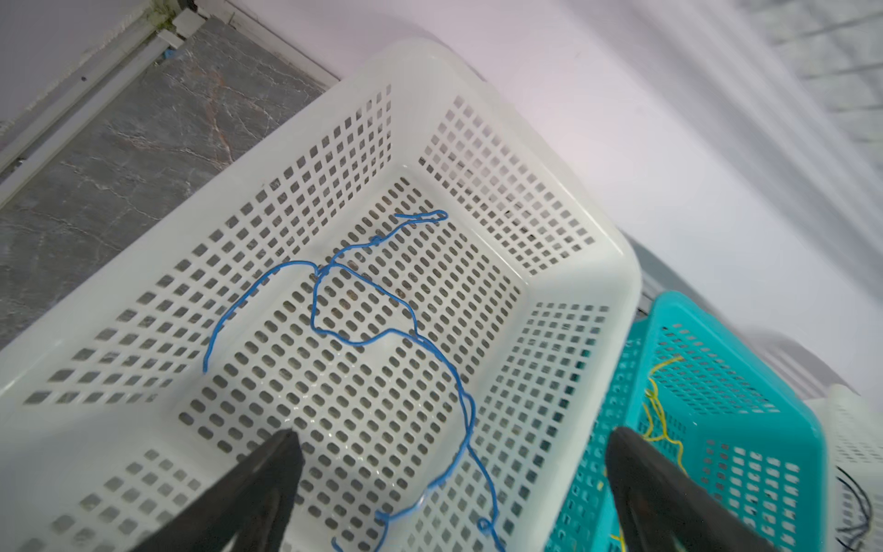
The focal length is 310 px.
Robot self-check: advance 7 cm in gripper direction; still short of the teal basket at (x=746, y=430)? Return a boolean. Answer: True
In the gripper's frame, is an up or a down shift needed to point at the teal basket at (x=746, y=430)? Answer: Move down.
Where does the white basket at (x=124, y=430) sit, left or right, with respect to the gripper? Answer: Should be left.
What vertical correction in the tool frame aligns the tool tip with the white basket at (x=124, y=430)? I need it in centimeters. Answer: The gripper should go 7.7 cm down.
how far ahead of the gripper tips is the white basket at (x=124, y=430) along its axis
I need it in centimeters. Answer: Roughly 7.0 cm ahead of the tips.
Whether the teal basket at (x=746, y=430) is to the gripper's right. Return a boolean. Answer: True
